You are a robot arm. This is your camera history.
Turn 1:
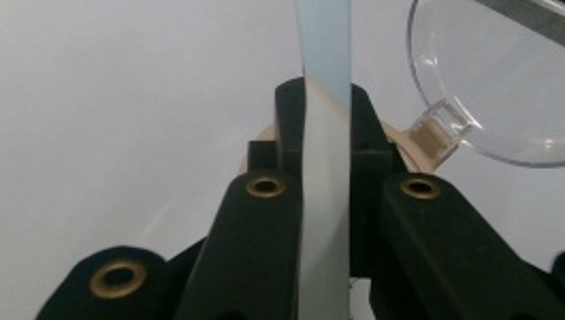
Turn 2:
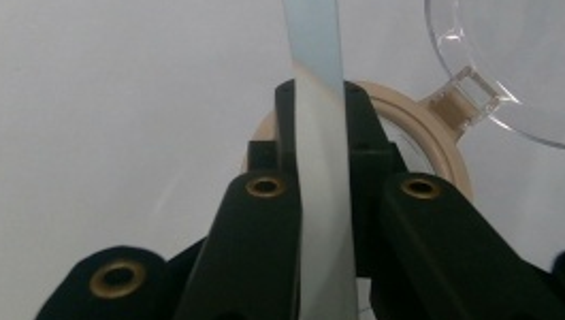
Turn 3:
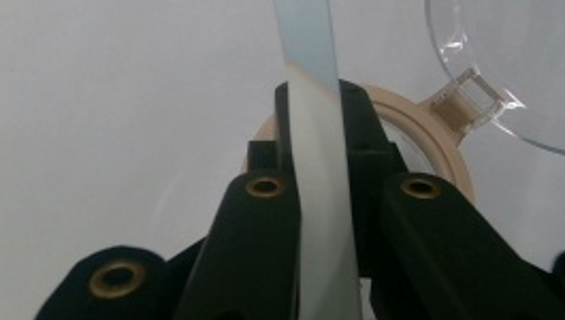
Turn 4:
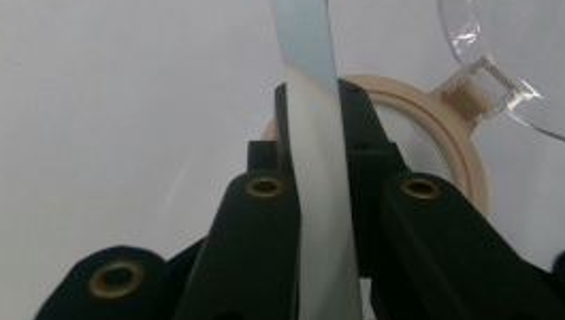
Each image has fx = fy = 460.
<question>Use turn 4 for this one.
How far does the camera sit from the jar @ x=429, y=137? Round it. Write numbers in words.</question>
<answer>six inches</answer>
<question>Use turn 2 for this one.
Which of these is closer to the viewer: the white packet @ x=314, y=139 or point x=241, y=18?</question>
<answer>the white packet @ x=314, y=139</answer>
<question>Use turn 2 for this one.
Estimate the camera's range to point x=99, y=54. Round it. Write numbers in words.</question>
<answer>ten inches</answer>
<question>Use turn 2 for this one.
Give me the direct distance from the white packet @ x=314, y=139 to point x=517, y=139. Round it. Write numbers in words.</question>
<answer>nine inches</answer>
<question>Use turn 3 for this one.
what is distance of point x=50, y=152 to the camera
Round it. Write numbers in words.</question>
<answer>nine inches</answer>
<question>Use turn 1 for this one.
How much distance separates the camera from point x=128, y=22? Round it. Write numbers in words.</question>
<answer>twelve inches</answer>
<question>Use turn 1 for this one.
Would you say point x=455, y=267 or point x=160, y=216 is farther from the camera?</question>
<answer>point x=160, y=216</answer>
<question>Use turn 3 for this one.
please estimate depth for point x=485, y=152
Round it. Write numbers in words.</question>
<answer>ten inches</answer>
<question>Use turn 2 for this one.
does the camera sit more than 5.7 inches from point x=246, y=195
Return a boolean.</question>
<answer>false</answer>
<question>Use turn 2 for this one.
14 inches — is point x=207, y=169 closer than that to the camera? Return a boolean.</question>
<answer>true</answer>
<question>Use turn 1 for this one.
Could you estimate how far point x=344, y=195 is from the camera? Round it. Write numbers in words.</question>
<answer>three inches</answer>
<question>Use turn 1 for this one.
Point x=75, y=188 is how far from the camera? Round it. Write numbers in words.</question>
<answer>ten inches</answer>
